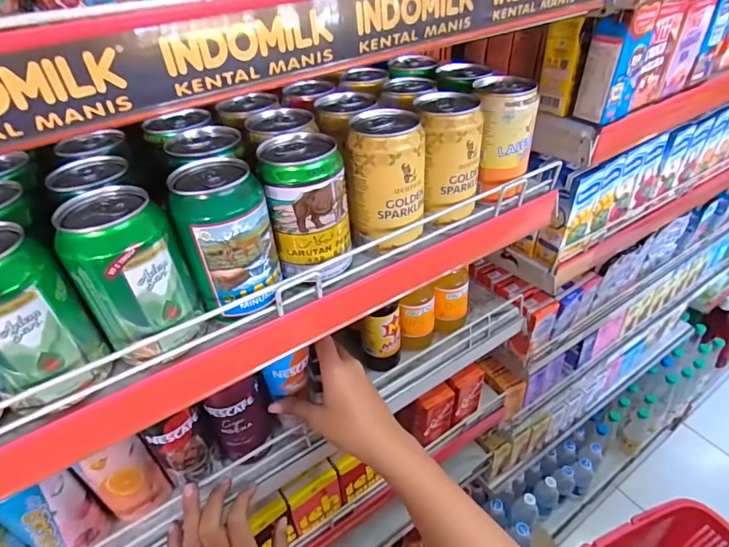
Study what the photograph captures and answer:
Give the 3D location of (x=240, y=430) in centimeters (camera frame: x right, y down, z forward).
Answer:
(-11.9, 15.1, 42.1)

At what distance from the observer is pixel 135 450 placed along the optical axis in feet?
1.25

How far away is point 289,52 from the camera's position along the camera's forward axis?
0.24 m

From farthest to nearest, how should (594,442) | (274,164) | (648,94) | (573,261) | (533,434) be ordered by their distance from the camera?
(594,442)
(533,434)
(573,261)
(648,94)
(274,164)

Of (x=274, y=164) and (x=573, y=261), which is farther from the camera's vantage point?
(x=573, y=261)

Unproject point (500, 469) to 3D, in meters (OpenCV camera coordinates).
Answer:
(0.314, 0.452, 1.013)

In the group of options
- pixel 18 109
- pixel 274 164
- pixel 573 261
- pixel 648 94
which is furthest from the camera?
pixel 573 261

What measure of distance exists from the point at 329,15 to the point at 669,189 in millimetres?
666

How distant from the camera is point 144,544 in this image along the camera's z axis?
0.41 metres

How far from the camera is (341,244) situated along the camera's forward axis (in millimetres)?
353

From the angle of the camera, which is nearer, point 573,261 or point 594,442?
point 573,261

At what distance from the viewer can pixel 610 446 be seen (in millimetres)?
1382

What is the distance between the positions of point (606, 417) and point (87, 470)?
4.565ft

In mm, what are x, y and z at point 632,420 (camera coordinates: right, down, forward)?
(849, 464, 1393)

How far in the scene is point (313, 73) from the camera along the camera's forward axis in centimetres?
25.5

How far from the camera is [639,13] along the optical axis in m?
0.42

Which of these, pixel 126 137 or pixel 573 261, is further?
pixel 573 261

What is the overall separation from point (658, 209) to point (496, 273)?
27.1 cm

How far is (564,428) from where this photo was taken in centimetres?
111.9

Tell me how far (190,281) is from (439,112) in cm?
24.1

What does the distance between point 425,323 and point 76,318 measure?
36.7 centimetres

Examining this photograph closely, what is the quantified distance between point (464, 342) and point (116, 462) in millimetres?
397

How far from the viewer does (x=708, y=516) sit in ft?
2.63
